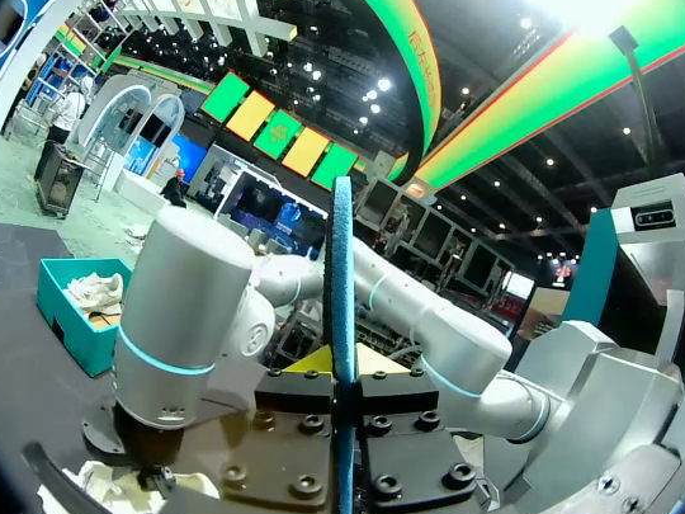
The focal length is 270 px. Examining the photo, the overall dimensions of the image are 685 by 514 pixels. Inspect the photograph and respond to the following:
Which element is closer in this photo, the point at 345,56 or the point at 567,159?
the point at 567,159

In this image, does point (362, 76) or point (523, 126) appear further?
point (362, 76)

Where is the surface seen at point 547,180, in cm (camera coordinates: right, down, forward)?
(479.7, -176.2, 477.9)

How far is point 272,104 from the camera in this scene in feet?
21.234

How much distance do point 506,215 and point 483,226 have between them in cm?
78.6

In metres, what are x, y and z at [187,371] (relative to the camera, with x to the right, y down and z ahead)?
(-0.124, 0.091, 0.174)

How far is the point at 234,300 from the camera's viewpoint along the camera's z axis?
200 mm

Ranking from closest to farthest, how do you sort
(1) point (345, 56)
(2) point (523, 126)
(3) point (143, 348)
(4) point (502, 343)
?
1. (3) point (143, 348)
2. (4) point (502, 343)
3. (2) point (523, 126)
4. (1) point (345, 56)

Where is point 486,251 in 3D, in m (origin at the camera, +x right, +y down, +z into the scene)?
(1.442, -0.042, 2.428)

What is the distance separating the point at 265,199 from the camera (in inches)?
266.37

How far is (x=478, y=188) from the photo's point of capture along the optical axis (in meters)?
6.411

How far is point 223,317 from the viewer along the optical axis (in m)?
0.193

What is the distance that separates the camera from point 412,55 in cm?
345.2

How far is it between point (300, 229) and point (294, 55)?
14.924 ft

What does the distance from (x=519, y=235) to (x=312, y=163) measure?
6196 millimetres

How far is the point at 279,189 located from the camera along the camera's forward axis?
6745mm

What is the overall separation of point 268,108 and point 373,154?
329.4 cm

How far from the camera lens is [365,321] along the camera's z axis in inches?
97.96

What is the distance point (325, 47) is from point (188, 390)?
21.376ft

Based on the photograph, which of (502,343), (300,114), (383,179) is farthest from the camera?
(300,114)

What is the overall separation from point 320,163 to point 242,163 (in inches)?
84.37

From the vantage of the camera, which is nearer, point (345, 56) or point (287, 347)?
point (287, 347)

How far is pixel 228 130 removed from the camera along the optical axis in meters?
6.367
